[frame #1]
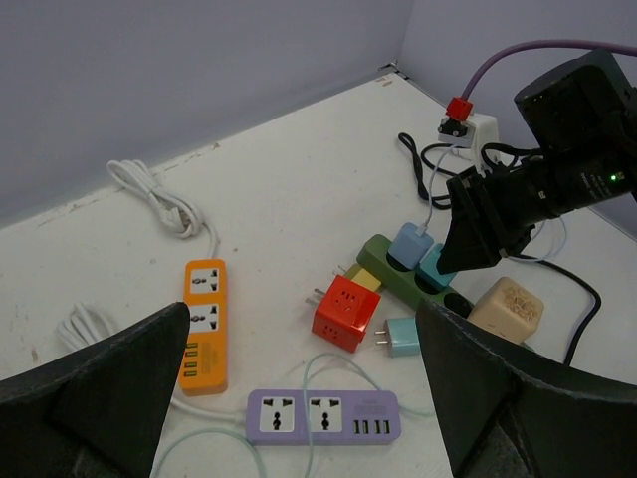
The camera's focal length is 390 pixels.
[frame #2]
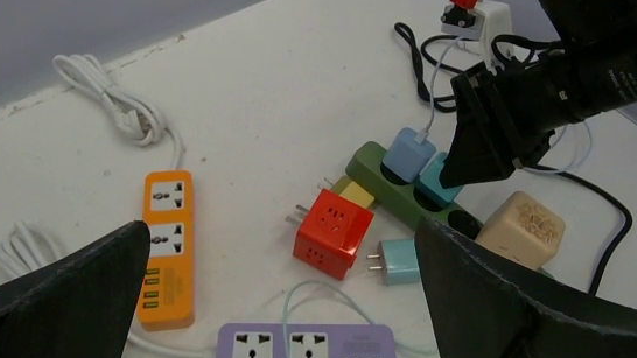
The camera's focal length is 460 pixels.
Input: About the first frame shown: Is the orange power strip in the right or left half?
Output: Left.
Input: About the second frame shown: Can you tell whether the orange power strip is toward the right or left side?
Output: Left.
